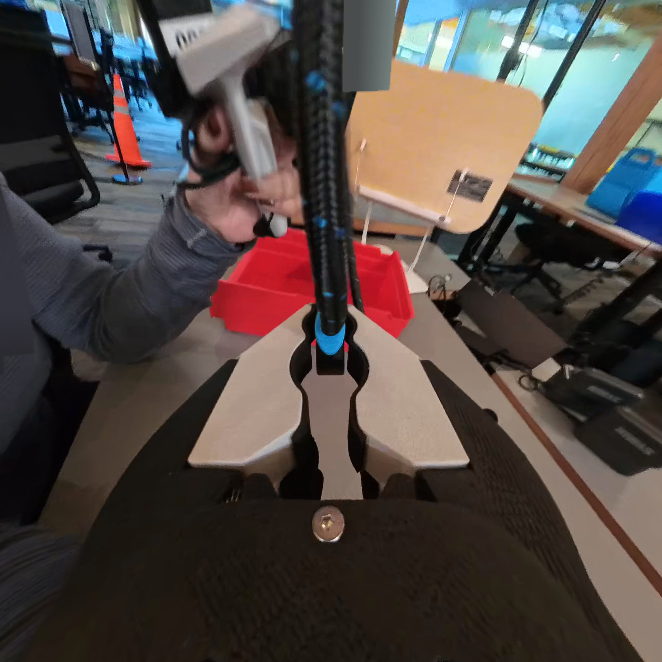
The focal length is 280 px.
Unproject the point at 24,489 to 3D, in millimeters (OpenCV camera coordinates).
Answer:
(-325, 168, 294)

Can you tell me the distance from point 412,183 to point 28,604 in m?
0.693

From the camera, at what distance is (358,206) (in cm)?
88.9

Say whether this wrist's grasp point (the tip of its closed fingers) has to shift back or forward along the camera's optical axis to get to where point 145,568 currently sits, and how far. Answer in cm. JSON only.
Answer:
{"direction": "back", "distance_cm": 10.8}

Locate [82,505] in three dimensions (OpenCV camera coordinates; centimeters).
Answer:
(-22.7, 16.0, 25.4)

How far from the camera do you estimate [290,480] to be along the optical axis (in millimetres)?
301

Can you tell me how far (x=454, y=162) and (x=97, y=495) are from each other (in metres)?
0.707

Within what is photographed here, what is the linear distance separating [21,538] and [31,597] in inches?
1.82

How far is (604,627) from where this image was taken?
0.042 m

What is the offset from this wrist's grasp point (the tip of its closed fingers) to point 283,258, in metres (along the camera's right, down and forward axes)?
(-0.095, -0.132, 0.406)

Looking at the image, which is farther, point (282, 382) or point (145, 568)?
point (282, 382)

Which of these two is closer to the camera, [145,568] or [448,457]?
[145,568]

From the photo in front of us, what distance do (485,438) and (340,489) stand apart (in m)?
0.279

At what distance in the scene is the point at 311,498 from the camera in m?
0.293

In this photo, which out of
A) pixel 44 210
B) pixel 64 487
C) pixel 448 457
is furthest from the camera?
pixel 44 210

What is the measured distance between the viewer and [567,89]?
11.590ft

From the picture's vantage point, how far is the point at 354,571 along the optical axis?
0.044m

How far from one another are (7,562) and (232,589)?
234mm

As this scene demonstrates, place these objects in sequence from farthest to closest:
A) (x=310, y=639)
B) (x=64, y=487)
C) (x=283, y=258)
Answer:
(x=283, y=258) → (x=64, y=487) → (x=310, y=639)

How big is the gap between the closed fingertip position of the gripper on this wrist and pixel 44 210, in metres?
1.620

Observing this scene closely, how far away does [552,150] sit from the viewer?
3566 mm

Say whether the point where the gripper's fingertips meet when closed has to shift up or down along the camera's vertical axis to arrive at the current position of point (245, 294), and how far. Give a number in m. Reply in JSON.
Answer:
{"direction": "up", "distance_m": 0.037}

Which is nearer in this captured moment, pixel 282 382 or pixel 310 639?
pixel 310 639

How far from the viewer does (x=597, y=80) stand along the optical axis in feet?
10.760

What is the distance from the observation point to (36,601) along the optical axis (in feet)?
0.497

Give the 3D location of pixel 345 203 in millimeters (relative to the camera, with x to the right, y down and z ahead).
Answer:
(4, -33, 71)

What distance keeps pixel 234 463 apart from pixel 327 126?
0.077m
